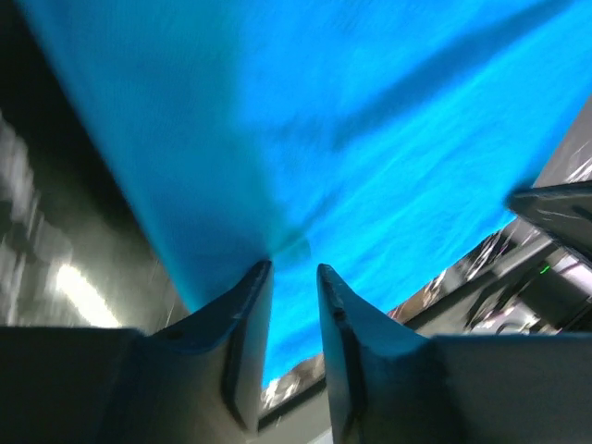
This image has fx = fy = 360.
Of the point at 497,64 and the point at 236,32, the one sitting further away is the point at 497,64.
The Euclidean distance from the point at 236,32 to the point at 216,26 measures 0.5 cm.
The estimated depth of the point at 91,122 from the camera is 8.5 cm.
Relative to the camera, the point at 216,26 sits at a depth of 8.5 cm.
